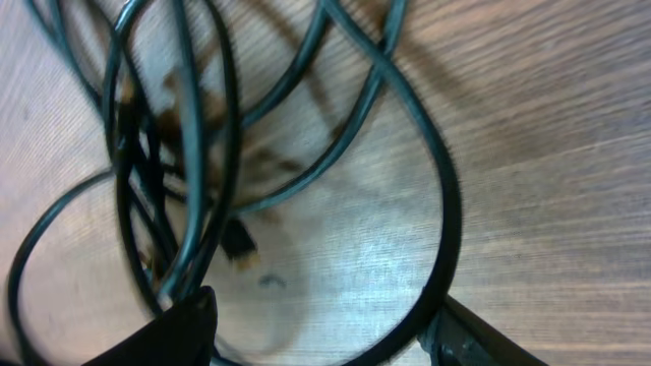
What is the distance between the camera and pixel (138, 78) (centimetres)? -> Approximately 16.2 cm
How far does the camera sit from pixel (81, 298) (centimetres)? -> Approximately 32.7 cm
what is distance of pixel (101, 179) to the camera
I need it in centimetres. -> Approximately 21.8 cm
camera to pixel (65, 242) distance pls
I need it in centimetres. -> Approximately 28.7 cm
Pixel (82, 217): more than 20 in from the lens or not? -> No
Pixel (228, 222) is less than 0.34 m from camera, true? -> Yes
